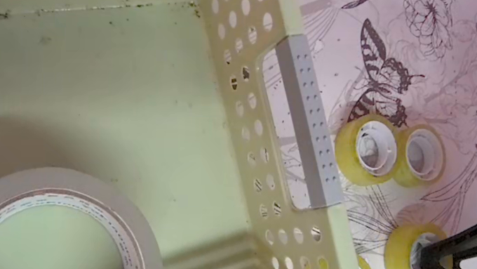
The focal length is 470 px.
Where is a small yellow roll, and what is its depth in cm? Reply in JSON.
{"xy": [363, 144], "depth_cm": 34.6}
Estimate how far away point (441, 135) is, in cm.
37.8
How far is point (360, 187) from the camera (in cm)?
34.1
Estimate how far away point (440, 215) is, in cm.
36.9
